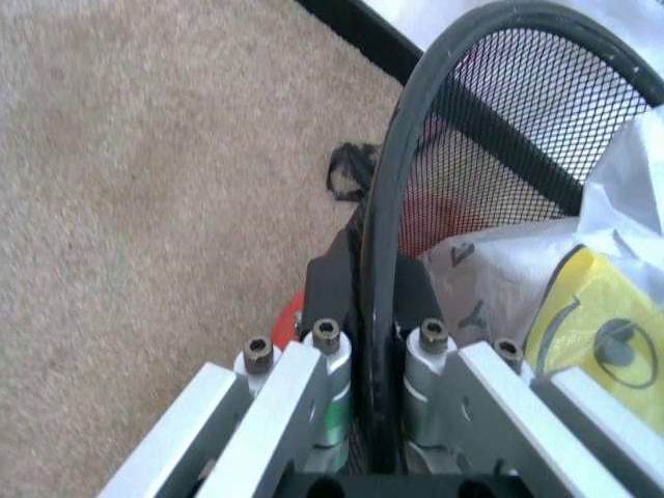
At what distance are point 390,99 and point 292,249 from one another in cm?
22.6

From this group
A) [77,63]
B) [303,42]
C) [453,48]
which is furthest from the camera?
[303,42]

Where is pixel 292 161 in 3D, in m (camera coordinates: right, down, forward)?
(-0.045, -0.079, 0.400)

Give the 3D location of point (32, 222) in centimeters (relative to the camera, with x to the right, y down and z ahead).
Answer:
(-26.3, -1.8, 29.5)

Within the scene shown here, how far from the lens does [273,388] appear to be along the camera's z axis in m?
0.072

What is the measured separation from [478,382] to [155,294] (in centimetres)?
31.9

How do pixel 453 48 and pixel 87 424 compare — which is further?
pixel 87 424

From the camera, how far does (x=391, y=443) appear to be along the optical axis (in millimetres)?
93

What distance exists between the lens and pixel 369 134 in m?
0.452

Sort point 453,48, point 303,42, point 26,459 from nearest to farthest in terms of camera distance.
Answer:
point 453,48 → point 26,459 → point 303,42

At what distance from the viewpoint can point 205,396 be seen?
7.3 cm

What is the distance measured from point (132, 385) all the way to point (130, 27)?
0.279 m

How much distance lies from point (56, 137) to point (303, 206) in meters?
0.243

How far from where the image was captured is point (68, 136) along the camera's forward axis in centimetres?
31.8

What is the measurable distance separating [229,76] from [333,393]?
37.2 centimetres

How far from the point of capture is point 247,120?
38.9 centimetres

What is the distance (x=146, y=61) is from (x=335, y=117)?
0.718 feet

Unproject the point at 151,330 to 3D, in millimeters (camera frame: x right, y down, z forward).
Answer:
(-166, 56, 313)

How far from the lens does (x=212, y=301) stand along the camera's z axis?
0.337m

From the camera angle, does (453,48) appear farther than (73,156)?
No

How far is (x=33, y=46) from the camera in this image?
0.322 meters

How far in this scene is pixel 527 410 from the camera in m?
0.063

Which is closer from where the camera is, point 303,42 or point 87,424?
point 87,424
